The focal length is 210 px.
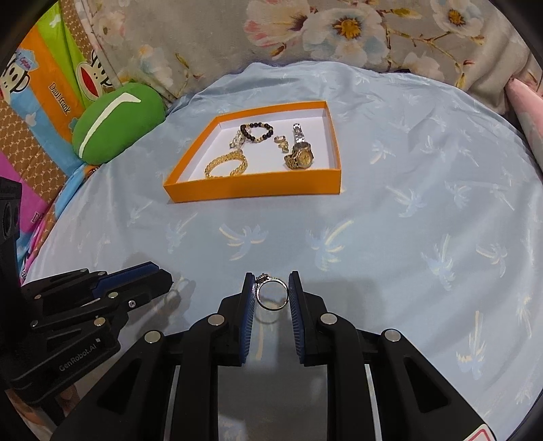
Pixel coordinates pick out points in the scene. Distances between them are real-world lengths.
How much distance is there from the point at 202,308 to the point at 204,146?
0.868 ft

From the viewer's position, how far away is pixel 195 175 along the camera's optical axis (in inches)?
11.15

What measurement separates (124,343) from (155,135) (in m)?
0.50

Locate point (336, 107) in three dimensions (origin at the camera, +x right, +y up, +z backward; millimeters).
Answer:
(121, 229, -339)

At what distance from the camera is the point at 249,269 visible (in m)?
0.17

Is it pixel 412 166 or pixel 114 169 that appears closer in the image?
pixel 412 166

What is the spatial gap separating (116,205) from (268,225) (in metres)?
0.29

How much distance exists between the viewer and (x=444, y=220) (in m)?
0.16

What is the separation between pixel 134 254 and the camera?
214 millimetres

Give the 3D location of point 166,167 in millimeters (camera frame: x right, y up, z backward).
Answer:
(-190, 109, -331)

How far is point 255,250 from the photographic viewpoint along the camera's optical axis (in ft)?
0.61

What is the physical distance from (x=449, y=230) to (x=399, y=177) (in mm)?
84

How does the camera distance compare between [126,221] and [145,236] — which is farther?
[126,221]

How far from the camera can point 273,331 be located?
13.8 cm

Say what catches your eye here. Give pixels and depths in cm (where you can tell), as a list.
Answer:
- silver ring [272,295]
- gold watch [300,156]: 23.1 cm
- green cushion [115,126]: 45.8 cm

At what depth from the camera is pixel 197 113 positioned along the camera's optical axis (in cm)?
46.5

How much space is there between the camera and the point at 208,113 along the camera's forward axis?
1.481ft

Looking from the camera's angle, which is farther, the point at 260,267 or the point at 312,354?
the point at 260,267
